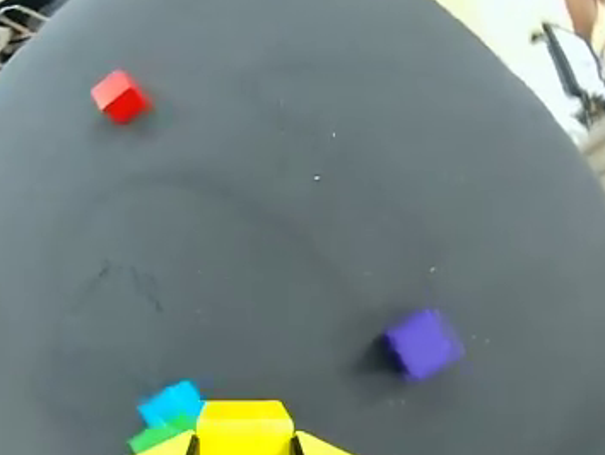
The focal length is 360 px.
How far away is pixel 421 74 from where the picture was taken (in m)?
0.251

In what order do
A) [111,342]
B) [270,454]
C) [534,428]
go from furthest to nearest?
[111,342]
[534,428]
[270,454]

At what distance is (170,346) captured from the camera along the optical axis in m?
0.224

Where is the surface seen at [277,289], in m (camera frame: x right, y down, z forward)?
(-0.016, 0.039, 0.226)

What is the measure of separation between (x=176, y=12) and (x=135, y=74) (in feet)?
0.268

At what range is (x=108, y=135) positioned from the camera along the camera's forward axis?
0.271m

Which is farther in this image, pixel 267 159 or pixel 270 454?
pixel 267 159

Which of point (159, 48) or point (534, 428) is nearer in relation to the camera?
point (534, 428)

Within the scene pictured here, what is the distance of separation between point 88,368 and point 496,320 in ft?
0.985

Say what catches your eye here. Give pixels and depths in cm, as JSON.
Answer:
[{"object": "small yellow cube", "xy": [245, 437], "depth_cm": 9.5}]

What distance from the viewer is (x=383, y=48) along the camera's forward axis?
0.853ft

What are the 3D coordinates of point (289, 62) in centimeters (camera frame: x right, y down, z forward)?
(-0.5, -13.2, 26.5)

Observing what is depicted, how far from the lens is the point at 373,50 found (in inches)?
10.25

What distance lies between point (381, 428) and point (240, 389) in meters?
0.097

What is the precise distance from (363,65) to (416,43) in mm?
54

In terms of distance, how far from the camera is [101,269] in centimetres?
24.3

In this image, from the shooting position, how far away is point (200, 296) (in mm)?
230

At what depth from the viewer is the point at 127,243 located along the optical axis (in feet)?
0.804
